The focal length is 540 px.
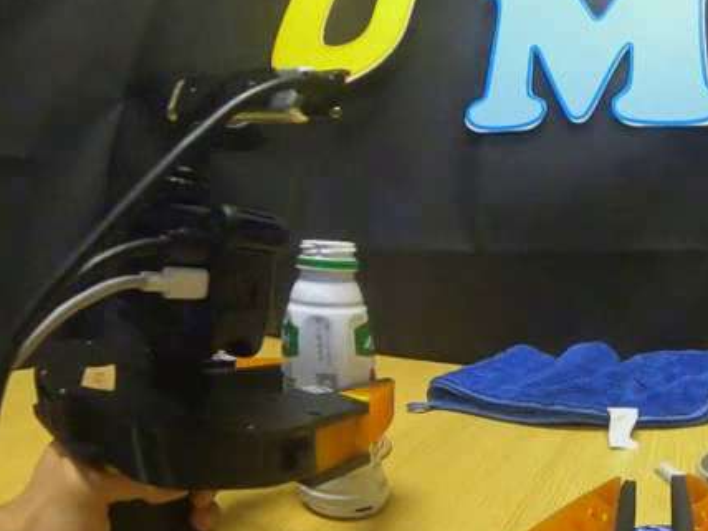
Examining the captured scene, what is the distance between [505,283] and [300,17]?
2.106ft

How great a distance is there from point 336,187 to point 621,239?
444 mm

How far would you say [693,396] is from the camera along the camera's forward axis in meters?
0.420

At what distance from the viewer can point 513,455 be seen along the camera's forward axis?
1.344 ft

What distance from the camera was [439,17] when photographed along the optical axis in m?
0.737

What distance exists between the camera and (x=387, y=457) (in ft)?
1.425

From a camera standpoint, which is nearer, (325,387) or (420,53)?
(325,387)

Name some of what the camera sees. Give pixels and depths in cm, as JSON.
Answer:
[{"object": "blue cloth", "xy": [576, 384], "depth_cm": 47.0}]

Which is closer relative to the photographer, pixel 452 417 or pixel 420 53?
pixel 452 417

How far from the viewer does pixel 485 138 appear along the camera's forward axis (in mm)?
686

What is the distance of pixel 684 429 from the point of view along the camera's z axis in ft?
1.317

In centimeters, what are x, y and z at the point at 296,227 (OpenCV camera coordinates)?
(-9.7, -6.7, 86.9)

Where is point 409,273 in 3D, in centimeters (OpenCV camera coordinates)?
(8.3, 1.4, 77.4)

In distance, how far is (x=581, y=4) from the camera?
0.614 m

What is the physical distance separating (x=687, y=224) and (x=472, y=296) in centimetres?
31.6

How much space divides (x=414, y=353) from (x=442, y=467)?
0.397 meters

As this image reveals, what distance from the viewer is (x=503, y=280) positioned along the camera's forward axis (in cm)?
69.2

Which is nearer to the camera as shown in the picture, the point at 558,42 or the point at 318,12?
the point at 558,42
